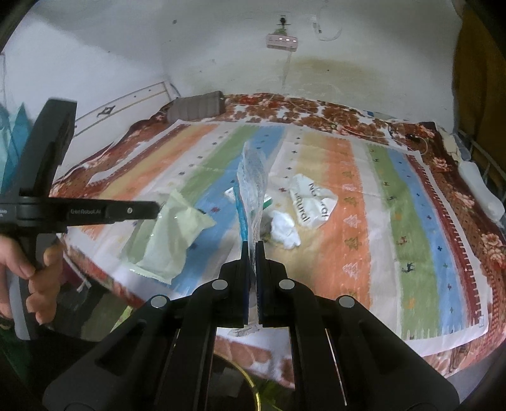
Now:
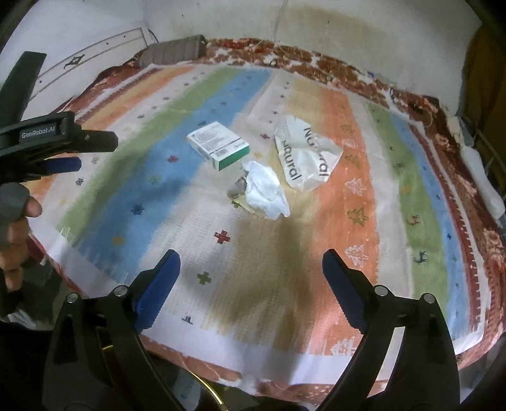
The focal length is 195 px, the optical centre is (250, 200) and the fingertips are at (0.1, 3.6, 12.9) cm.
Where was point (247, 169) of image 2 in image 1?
[271, 216]
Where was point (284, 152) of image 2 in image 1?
[296, 202]
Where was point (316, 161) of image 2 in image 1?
[319, 206]
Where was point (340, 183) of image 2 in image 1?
[340, 220]
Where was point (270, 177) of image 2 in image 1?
[287, 221]
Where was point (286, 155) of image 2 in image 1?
[298, 204]
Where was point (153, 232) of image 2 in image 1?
[207, 261]
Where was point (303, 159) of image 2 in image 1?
[310, 205]
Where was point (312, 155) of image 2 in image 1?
[316, 202]
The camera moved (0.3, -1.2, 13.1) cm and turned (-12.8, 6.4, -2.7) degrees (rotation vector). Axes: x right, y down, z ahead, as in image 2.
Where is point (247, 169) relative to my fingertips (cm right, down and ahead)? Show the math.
In image 1: (271, 216)
Lens distortion: small
With the camera's turn undone = (271, 216) rotated by (12.8, -6.4, 2.7) degrees = (249, 173)
Parallax in y = 173 − 169 = 4 px, too small to triangulate
Estimated depth ≈ 28.0 cm
Right of the camera = (x − centre x) × depth / focal length = (247 − 250) × 28.0 / 195 = -0.4 cm
Down from the camera = (y − centre y) × depth / focal length = (169 − 200) × 28.0 / 195 = -4.5 cm
Offset = (right, down, depth) − fingertips = (-0.4, -4.5, 28.0) − (0.1, 3.6, 12.9) = (-0.5, -8.1, 15.1) cm
Between the fingers? no
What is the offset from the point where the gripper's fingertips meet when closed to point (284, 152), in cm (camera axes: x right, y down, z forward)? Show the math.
In image 1: (296, 202)
Lens distortion: small
With the camera's turn undone = (296, 202) rotated by (12.8, -6.4, 2.7) degrees = (275, 160)
Parallax in x = 275 − 284 = -9 px, too small to triangulate
Estimated depth ≈ 33.1 cm
Right of the camera ≈ 5.8 cm
Down from the camera ≈ -8.3 cm
Offset = (right, down, depth) − fingertips = (5.8, -8.3, 33.1) − (0.1, 3.6, 12.9) = (5.7, -11.9, 20.2) cm
Between the fingers? no
